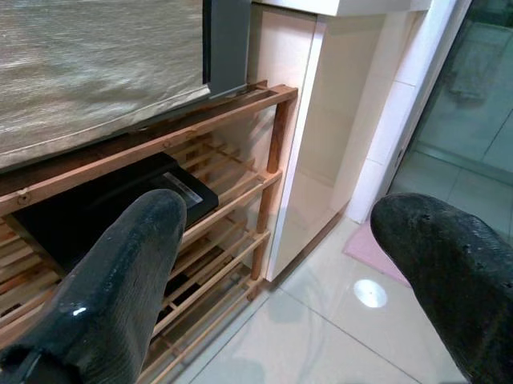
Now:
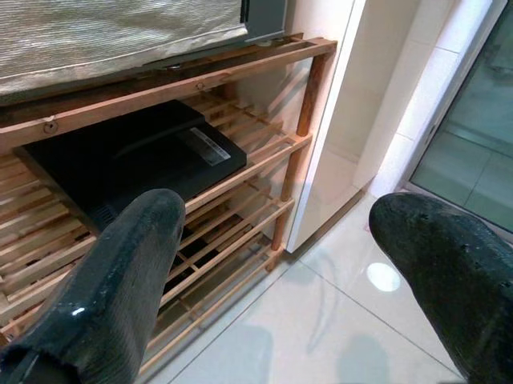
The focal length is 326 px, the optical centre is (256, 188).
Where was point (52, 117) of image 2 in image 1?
[25, 189]
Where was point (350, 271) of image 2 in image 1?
[330, 295]
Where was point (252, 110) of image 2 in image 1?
[226, 148]
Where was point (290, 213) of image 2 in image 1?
[267, 244]
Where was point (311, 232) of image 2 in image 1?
[290, 259]
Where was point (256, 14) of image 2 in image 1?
[218, 74]
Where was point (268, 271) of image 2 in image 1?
[249, 301]
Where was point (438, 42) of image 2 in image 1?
[396, 77]
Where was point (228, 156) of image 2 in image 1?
[201, 199]
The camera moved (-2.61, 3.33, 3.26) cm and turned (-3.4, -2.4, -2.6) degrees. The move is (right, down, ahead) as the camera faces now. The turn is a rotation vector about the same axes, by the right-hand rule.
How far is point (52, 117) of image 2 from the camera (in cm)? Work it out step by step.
In image 1: (25, 189)
Lens distortion: small
Without the rotation = (25, 189) rotated by (3.4, 2.4, 2.6) degrees = (45, 160)
Parallax in y = 160 − 117 = 43 px
Pixels from centre = 160 − 188 = -28 px
Depth = (focal length × move down − pixels from centre × move ahead) ÷ parallax = (326 × 3.33 − (-28) × 3.26) ÷ 43 = (1085.58 − (-91.28)) ÷ 43 = 1176.86 ÷ 43 = 27.4 cm
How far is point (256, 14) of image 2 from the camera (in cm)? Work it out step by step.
In image 1: (218, 74)
Lens distortion: small
Without the rotation = (218, 74) rotated by (3.4, 2.4, 2.6) degrees = (237, 51)
Parallax in y = 51 − 14 = 37 px
Pixels from centre = 51 − 188 = -137 px
Depth = (focal length × move down − pixels from centre × move ahead) ÷ parallax = (326 × 3.33 − (-137) × 3.26) ÷ 37 = (1085.58 − (-446.62)) ÷ 37 = 1532.2 ÷ 37 = 41.4 cm
